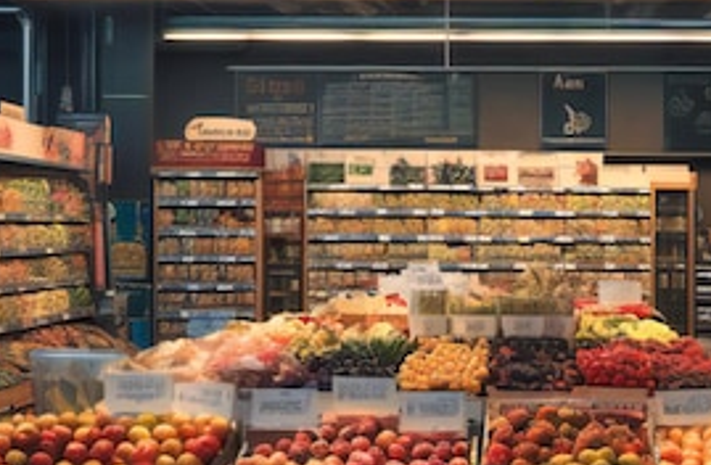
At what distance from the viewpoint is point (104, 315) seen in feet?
44.9

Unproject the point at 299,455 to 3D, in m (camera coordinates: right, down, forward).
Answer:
(-0.18, 0.73, 4.41)

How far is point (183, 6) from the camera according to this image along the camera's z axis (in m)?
15.5

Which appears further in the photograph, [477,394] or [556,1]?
[556,1]

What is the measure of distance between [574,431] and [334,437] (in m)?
0.82

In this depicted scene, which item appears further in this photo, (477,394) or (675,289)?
(675,289)

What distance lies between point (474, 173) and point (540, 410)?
9.72 meters

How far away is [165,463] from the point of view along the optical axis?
428 centimetres

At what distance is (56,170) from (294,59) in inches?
136

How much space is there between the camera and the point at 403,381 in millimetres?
5609

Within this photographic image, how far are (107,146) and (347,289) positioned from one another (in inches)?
111

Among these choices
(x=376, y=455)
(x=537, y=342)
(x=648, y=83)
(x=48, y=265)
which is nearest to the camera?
(x=376, y=455)

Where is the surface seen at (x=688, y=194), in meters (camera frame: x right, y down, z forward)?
(3.50, -0.41, 13.96)

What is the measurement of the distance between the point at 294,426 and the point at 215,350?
1.69m

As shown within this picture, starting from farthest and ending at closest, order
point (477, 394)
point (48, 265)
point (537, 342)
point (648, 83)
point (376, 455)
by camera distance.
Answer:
1. point (648, 83)
2. point (48, 265)
3. point (537, 342)
4. point (477, 394)
5. point (376, 455)

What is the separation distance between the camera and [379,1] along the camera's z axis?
15.1 metres

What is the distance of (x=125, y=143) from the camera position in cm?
1456

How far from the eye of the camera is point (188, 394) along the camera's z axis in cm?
489

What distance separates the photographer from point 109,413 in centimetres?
496

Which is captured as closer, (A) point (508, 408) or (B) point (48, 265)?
(A) point (508, 408)

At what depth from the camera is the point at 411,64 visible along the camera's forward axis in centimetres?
1577

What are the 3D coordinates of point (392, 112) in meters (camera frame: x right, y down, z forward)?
(0.43, -1.37, 15.57)

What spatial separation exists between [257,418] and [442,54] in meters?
11.4
